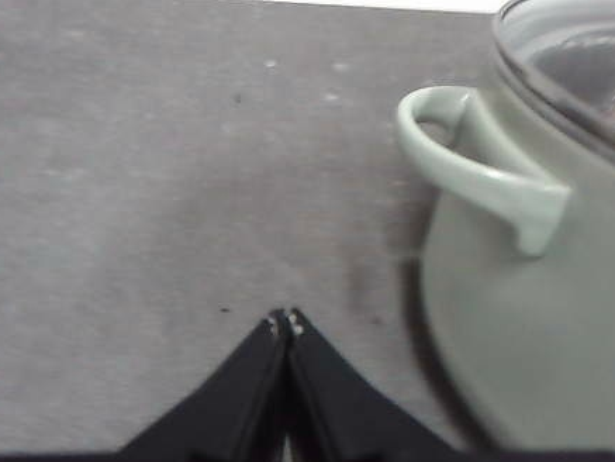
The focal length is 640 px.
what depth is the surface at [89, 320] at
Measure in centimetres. Looks like 29.5 cm.
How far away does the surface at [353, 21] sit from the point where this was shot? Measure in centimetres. Roughly 69.1 cm from the viewpoint.
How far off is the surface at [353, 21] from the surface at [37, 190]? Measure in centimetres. roughly 43.1 cm
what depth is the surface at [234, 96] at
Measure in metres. Looks like 0.508 m.
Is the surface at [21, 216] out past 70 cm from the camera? No
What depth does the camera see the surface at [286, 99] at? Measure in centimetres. It's roughly 51.4 cm from the lens.
